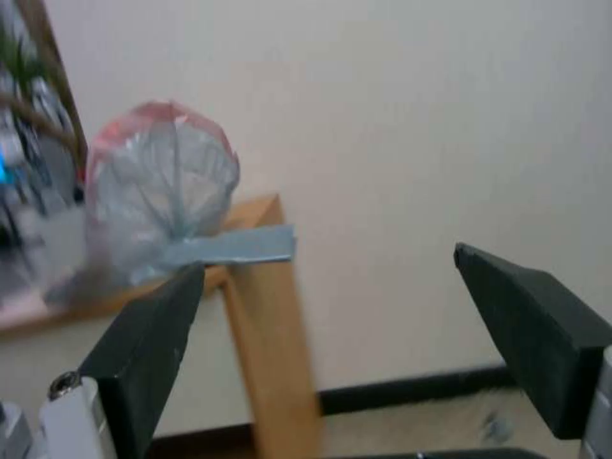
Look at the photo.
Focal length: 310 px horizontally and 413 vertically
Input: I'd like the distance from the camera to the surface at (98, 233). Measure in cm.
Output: 37.3 centimeters
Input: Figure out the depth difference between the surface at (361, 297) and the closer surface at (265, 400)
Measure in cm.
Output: 27.2 centimeters
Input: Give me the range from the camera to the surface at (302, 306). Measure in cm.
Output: 77.9 centimeters
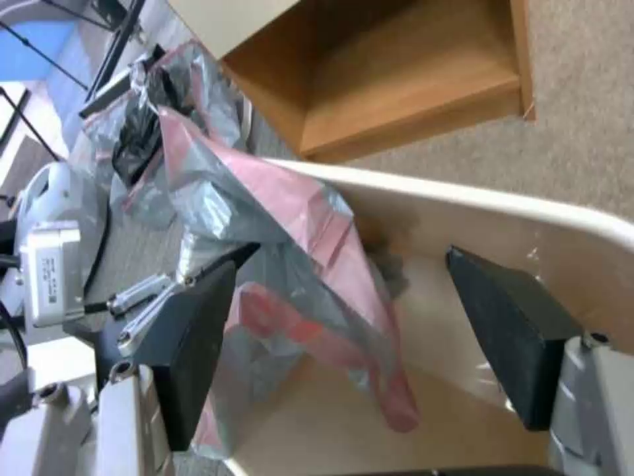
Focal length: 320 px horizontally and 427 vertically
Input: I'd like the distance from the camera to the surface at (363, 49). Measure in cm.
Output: 64.0 centimeters
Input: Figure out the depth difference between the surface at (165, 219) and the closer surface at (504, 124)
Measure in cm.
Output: 54.7 centimeters
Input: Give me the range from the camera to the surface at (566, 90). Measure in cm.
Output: 45.6 centimeters
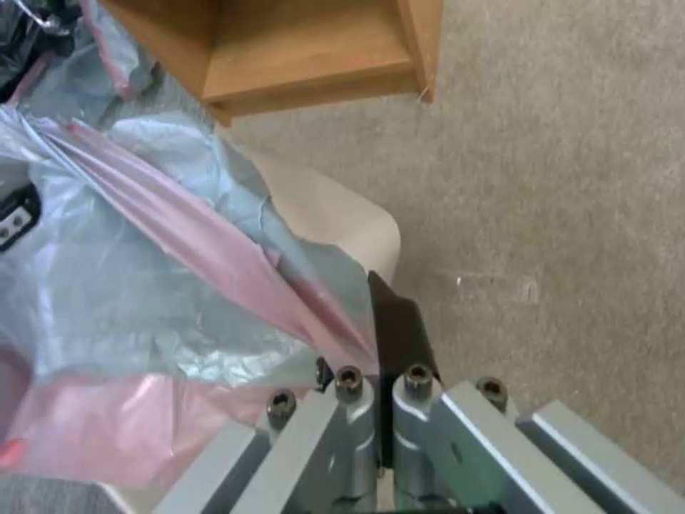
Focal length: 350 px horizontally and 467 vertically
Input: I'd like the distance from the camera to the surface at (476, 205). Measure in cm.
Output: 45.0 centimeters
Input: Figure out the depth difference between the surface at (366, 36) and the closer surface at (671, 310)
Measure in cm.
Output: 14.6 centimeters
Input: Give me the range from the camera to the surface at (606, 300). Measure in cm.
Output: 38.1 centimeters
